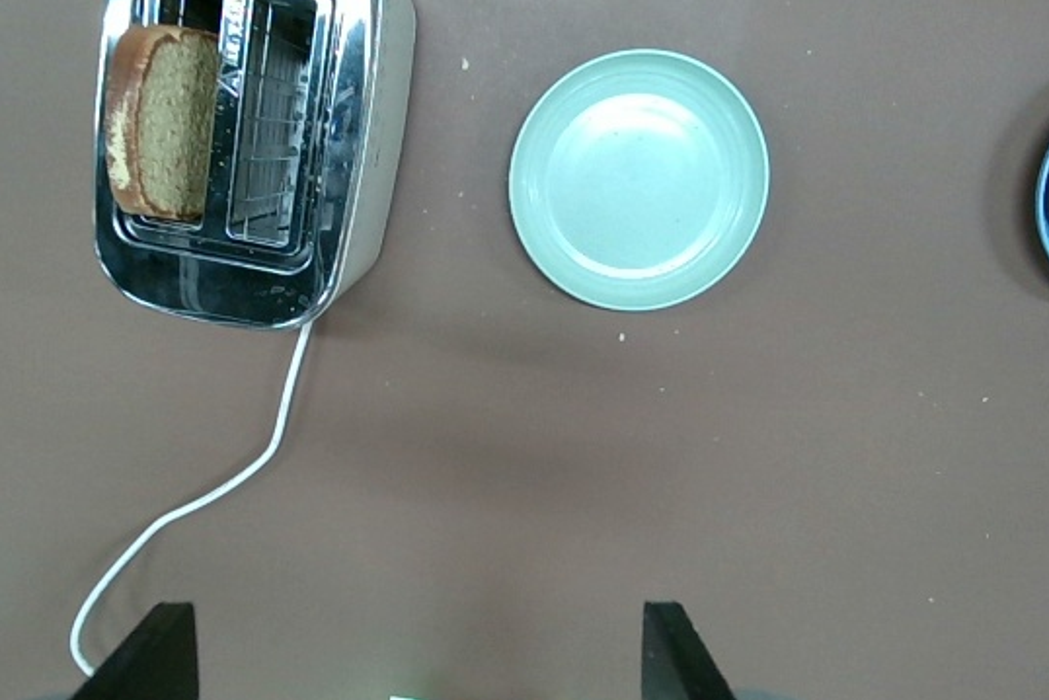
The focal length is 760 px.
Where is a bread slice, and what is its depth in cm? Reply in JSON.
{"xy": [162, 65], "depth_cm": 39.5}
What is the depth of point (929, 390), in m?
0.635
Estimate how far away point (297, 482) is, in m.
0.678
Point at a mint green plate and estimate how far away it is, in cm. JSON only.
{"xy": [640, 158], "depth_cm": 59.2}
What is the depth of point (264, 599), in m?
0.710
